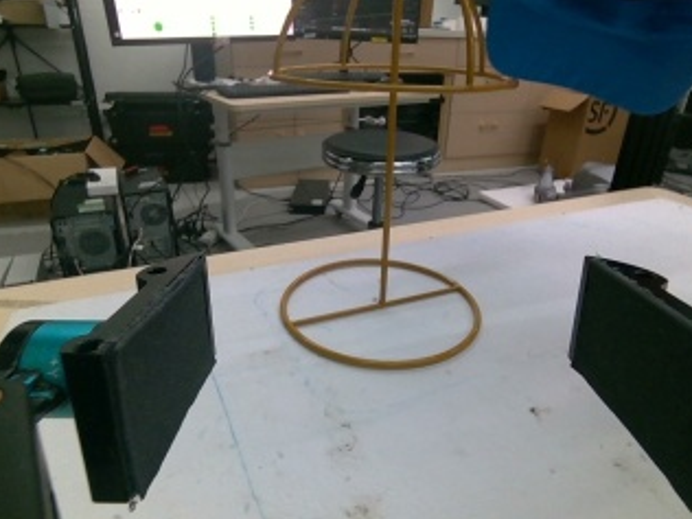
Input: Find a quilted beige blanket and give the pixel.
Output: There isn't a quilted beige blanket in this view.
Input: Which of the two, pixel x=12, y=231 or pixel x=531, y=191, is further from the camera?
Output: pixel x=531, y=191
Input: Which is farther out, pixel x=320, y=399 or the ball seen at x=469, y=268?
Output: There isn't a ball in this view.
